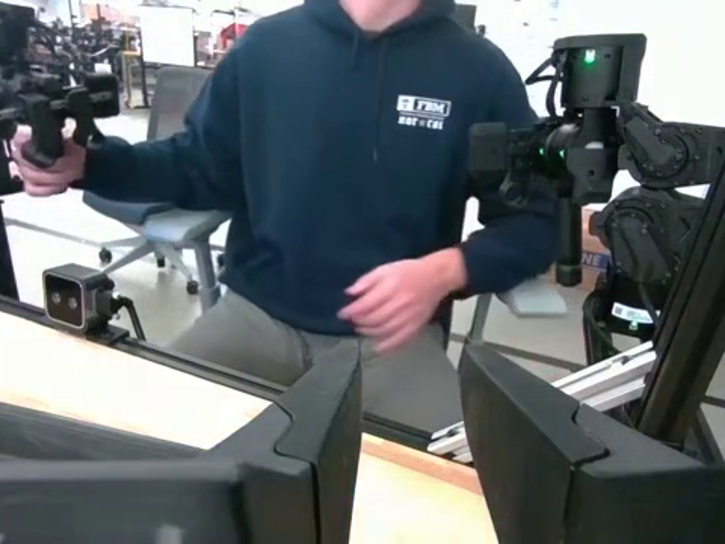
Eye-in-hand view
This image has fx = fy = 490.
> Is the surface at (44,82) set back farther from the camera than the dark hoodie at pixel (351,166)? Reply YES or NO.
NO
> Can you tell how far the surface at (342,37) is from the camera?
The camera is separated from the surface at (342,37) by 619 mm.
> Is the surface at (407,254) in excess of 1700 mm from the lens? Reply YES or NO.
NO
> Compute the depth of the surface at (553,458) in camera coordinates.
The surface at (553,458) sits 62 mm from the camera.
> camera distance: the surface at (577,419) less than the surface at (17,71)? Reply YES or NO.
YES
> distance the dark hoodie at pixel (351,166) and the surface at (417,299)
From the dark hoodie at pixel (351,166) to the surface at (417,299) it is 206 mm.
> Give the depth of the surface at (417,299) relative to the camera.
The z-distance from the camera to the surface at (417,299) is 583 mm.
